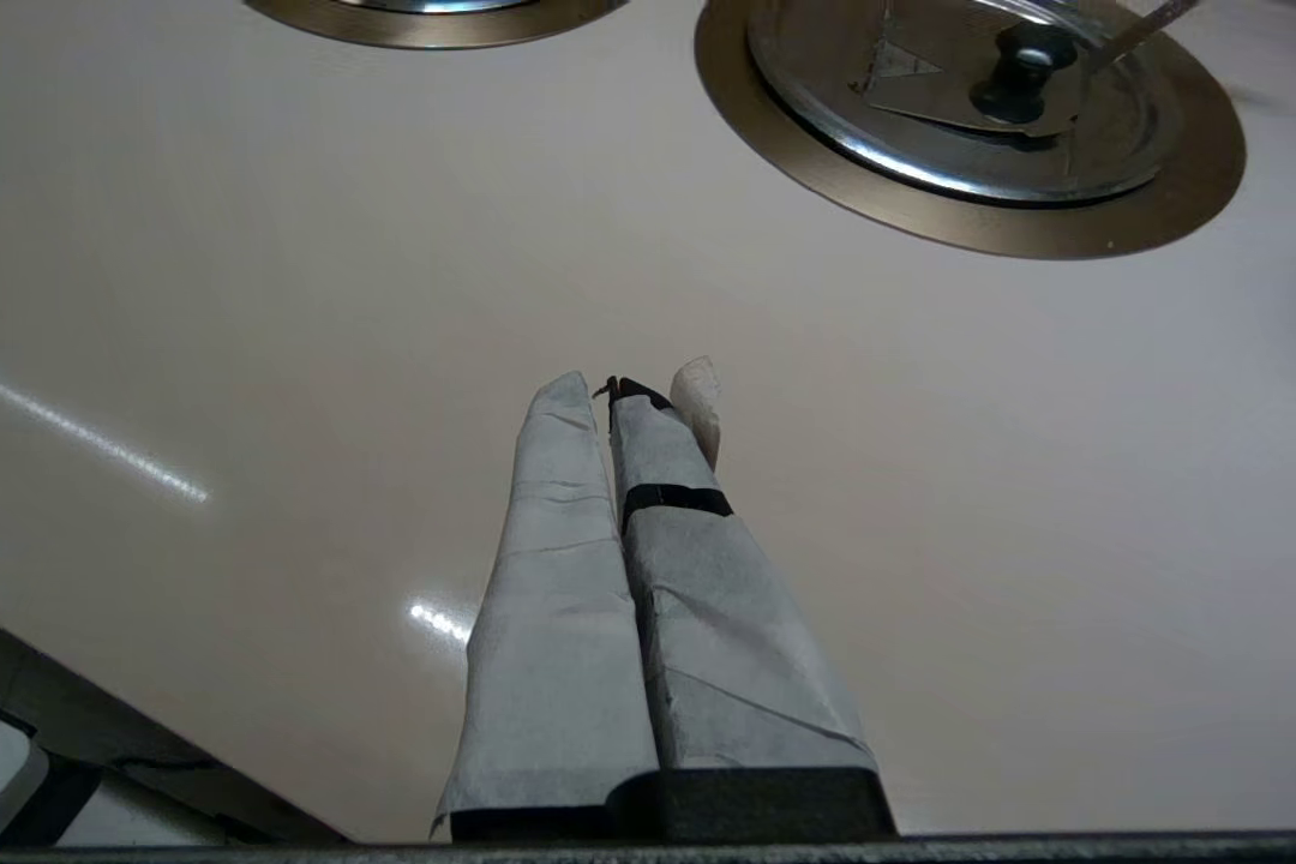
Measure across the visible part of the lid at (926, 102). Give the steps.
Actual size ≈ 21.0 cm
Edges: (783, 102), (1176, 102)
Size in pixels = 1176 - 783 = 393 px
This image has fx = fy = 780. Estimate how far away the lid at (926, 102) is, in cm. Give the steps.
Depth = focal length * actual size / size in pixels = 780 * 21.0 / 393 = 41.7 cm
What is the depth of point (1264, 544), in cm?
27.1
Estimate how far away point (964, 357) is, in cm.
31.2
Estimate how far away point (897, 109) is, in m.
0.395
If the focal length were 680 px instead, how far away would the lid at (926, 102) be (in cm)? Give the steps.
Depth = focal length * actual size / size in pixels = 680 * 21.0 / 393 = 36.3 cm
